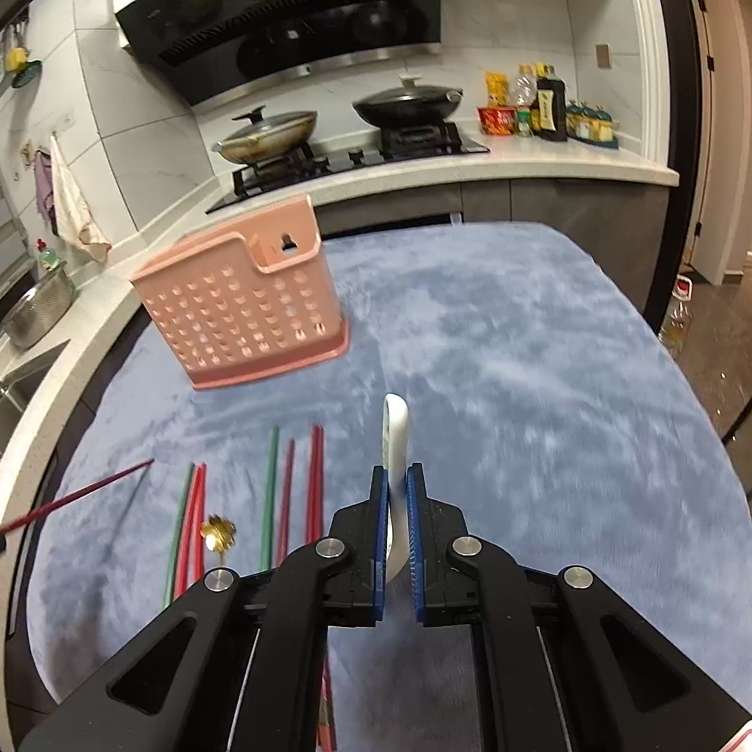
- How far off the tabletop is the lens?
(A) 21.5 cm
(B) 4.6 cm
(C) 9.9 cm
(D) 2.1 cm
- A
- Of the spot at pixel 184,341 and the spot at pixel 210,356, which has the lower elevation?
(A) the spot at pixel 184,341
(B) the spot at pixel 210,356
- B
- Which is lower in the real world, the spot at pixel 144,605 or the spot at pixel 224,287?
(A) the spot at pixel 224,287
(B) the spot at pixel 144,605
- B
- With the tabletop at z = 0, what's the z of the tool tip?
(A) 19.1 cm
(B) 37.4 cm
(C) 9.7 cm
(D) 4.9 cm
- C
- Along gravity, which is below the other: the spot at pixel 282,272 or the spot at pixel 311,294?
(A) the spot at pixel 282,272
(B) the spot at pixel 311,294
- B
